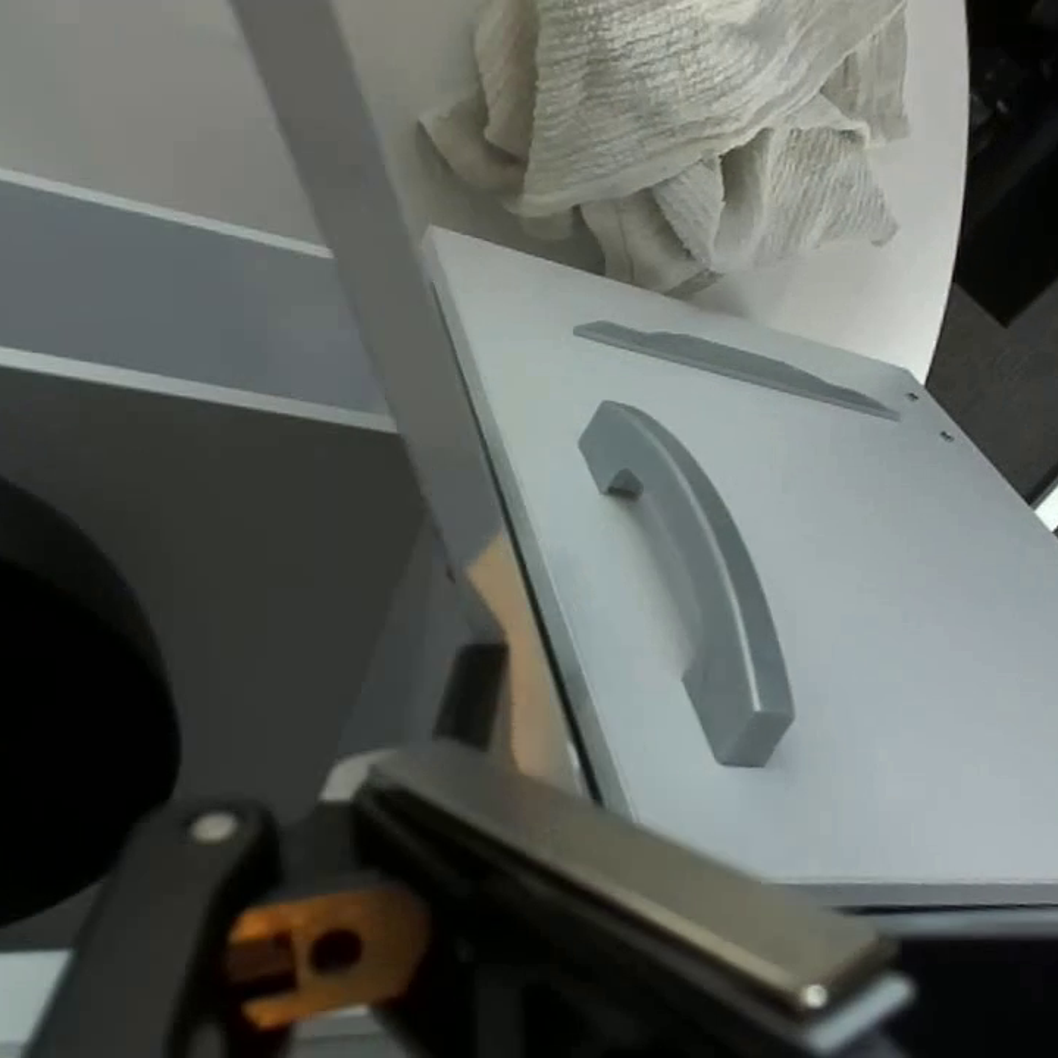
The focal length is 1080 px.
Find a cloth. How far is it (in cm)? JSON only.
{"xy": [672, 119], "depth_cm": 41.5}
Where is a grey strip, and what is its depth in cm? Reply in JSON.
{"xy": [672, 347], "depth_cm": 43.2}
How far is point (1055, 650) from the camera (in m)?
0.371
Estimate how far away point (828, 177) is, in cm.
48.9
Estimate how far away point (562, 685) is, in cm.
26.4
